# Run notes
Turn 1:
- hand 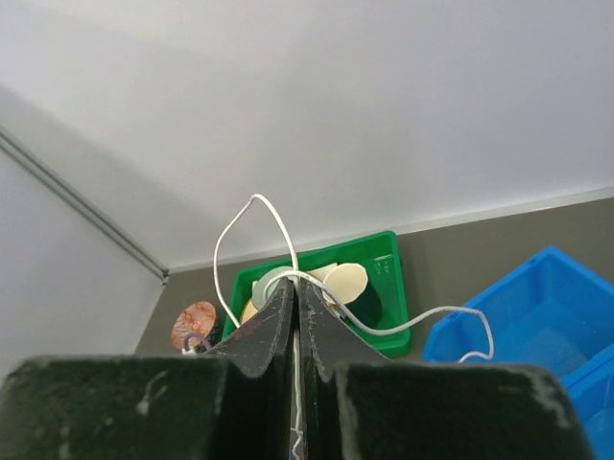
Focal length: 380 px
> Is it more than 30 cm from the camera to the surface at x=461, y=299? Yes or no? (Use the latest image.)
Yes.
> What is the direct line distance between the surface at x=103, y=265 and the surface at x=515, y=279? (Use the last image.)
94.3 cm.
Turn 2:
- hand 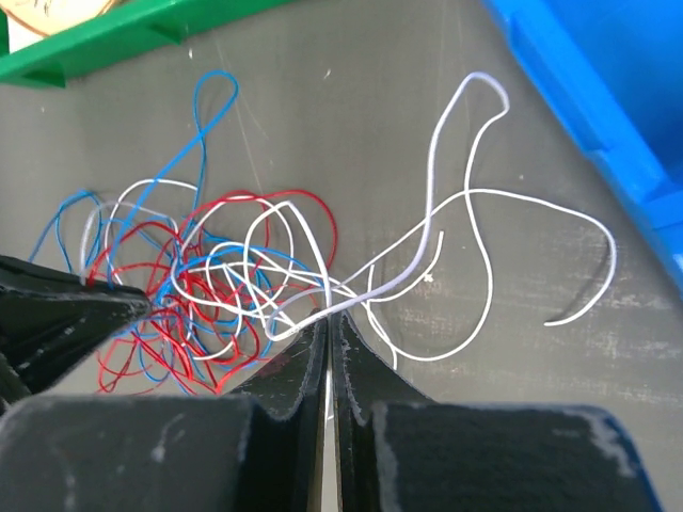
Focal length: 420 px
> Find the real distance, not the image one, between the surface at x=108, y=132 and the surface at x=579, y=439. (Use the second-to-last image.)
89.6 cm.
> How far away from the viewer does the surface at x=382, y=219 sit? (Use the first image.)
83.5 cm.
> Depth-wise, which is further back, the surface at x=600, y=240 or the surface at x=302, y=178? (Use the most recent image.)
The surface at x=302, y=178.
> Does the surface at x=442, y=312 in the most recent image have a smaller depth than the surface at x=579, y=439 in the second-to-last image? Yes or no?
No.
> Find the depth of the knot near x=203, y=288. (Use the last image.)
33.4 cm.
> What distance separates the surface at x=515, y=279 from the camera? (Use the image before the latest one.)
52.4 cm.
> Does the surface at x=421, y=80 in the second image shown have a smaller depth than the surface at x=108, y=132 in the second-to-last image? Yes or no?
Yes.
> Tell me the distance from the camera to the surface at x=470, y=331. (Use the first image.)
55.0 cm.
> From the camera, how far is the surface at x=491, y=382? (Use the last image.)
26.5 cm.
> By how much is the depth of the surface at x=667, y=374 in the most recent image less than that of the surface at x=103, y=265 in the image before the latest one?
74.8 cm.
